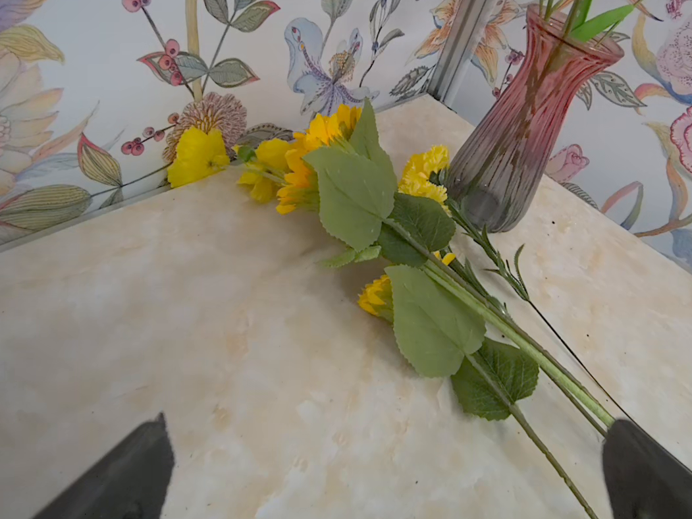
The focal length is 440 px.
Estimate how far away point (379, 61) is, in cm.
61.0
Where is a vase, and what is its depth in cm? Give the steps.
Location: (502, 159)
Edges: (480, 226), (571, 39)
Span in pixels = √((571 - 480)² + (226 - 39)²) = 208 px
Actual span ≈ 20.2 cm
Distance = focal length · actual span / span in pixels = 440 · 20.2 / 208 = 42.7 cm
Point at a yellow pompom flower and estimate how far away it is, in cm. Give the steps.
Location: (199, 150)
Edges: (173, 160), (225, 144)
Span in pixels = √((225 - 173)² + (160 - 144)²) = 54 px
Actual span ≈ 4.9 cm
Distance = focal length · actual span / span in pixels = 440 · 4.9 / 54 = 39.9 cm
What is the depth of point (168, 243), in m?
0.358
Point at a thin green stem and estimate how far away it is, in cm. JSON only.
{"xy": [493, 383], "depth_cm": 33.2}
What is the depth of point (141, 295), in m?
0.319
